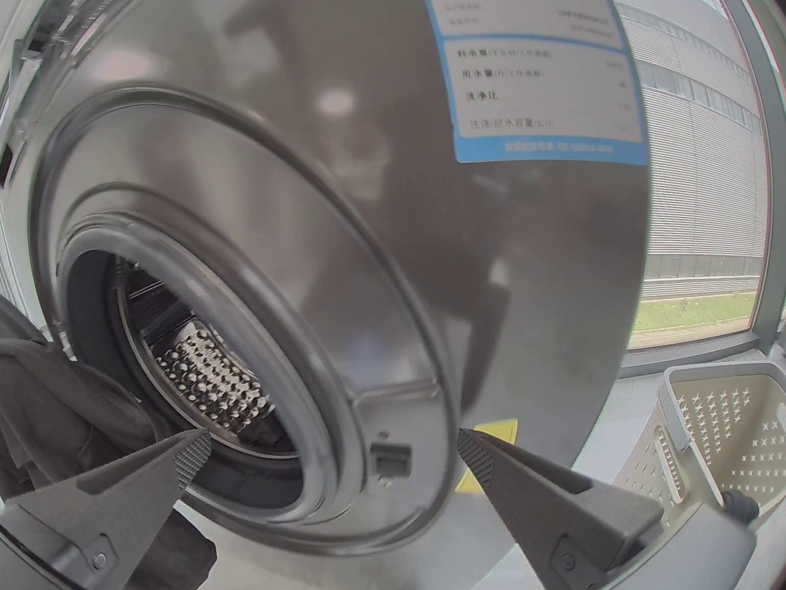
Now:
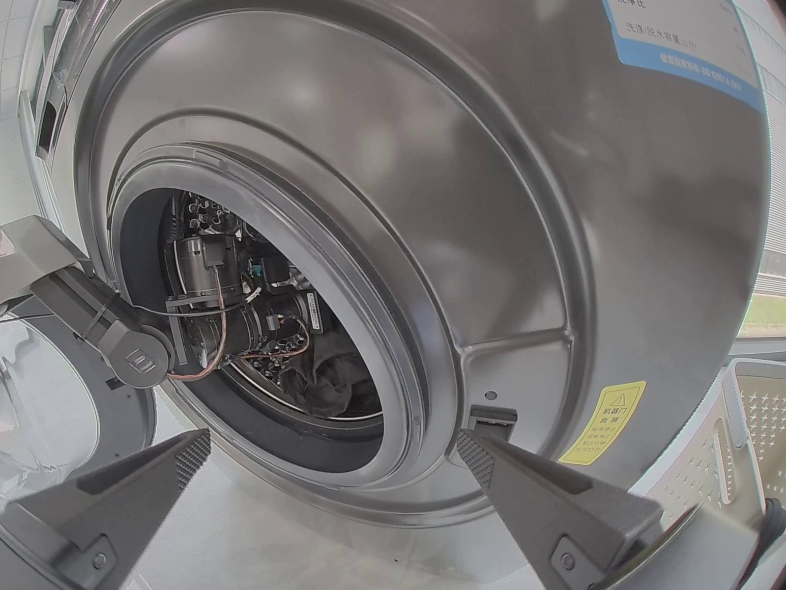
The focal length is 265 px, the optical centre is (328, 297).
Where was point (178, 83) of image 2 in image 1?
[114, 155]
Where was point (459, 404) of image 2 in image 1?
[361, 443]
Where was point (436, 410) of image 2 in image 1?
[347, 447]
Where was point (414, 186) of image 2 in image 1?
[297, 267]
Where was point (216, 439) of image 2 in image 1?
hidden
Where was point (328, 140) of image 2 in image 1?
[231, 225]
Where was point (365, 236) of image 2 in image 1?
[264, 305]
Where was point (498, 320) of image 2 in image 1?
[379, 373]
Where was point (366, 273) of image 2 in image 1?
[269, 334]
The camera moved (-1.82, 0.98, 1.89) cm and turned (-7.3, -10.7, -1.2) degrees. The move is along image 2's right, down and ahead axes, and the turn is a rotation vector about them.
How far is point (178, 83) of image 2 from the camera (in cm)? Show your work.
Match in image 1: (114, 155)
Lens distortion: too large to triangulate
Depth by eye ≈ 8.8 cm
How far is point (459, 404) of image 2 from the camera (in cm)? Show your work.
Match in image 1: (361, 443)
Lens distortion: too large to triangulate
Depth by eye ≈ 10.6 cm
